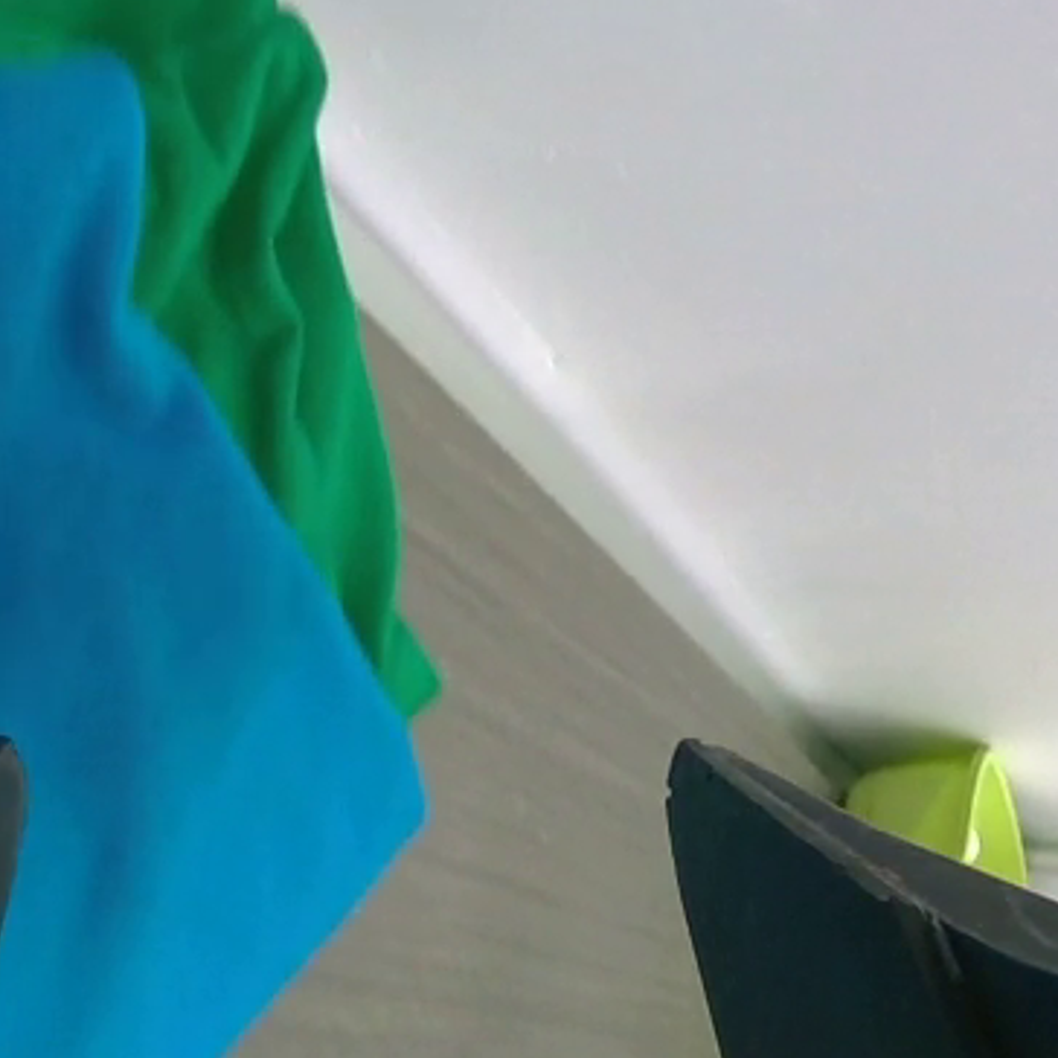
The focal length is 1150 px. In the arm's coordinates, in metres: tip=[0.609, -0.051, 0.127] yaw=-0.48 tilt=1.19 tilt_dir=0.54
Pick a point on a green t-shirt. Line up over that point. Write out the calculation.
Green t-shirt: at (239, 280)
Where the gripper would land: (145, 755)
Error right in the image ~ 0.038 m
Error up in the image ~ 0.087 m
Image right, in the arm's axes = (cos(yaw), sin(yaw)) = (cos(-0.48), sin(-0.48)) = (0.887, -0.462)
Image up, in the arm's axes = (-sin(yaw), cos(yaw)) = (0.462, 0.887)
Move = error right * image right + error up * image up = 0.038 * (0.887, -0.462) + 0.087 * (0.462, 0.887) = (0.074, 0.060) m
Target = tip + move = (0.609, -0.051) + (0.074, 0.060) = (0.683, 0.009) m
Distance to move = sqrt(0.074**2 + 0.060**2) = 0.095 m
Lined up before moving (within 0.02 m)? 0.095 >= 0.02, so no
